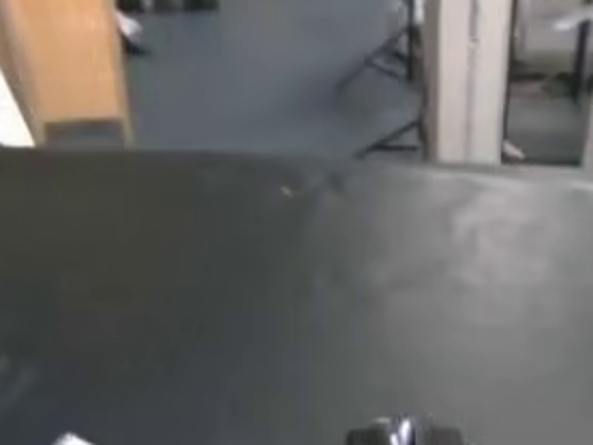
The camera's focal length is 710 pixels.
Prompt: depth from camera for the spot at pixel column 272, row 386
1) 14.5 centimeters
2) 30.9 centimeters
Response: 2)

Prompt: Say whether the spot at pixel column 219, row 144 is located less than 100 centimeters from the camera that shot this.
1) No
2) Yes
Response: 1)

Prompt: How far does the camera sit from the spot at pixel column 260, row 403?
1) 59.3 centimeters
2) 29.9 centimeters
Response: 2)

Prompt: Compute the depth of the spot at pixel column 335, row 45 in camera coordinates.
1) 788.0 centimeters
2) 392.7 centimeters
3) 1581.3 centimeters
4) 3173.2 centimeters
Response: 2)

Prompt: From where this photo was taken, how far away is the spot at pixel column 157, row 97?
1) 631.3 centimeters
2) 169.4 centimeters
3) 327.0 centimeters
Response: 3)

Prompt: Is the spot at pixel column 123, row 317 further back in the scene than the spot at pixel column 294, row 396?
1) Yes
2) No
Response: 1)

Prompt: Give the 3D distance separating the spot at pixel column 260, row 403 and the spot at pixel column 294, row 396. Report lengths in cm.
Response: 1.5 centimeters.

